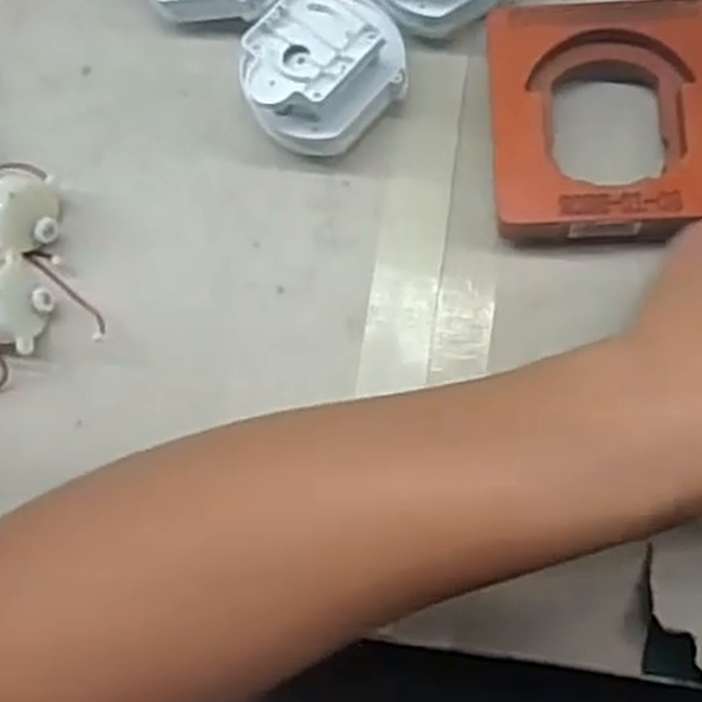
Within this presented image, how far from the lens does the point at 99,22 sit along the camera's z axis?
0.453 metres

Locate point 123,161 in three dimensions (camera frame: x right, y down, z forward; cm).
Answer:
(-10.3, -8.7, 43.4)

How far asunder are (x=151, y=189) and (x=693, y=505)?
27.4 centimetres

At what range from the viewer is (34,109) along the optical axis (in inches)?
17.57

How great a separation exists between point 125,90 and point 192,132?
1.63 inches

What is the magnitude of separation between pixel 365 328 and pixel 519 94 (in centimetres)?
11.9

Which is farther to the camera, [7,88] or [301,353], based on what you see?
[7,88]

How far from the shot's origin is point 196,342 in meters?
0.410

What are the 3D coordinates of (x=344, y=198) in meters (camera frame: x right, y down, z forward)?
(-0.002, -0.068, 0.419)

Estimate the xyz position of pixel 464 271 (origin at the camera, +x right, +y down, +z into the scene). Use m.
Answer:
(0.049, -0.035, 0.405)

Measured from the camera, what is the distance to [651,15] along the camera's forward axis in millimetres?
387

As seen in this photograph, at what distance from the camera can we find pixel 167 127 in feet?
1.432

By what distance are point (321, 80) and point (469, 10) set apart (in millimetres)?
81

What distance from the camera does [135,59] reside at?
44.9 cm

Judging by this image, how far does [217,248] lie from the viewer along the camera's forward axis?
417mm

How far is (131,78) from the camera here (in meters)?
0.447

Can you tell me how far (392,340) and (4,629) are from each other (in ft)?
0.656

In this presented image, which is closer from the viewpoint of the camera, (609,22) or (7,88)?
(609,22)

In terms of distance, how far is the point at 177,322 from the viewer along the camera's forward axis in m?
0.411

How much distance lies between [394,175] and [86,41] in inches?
6.52
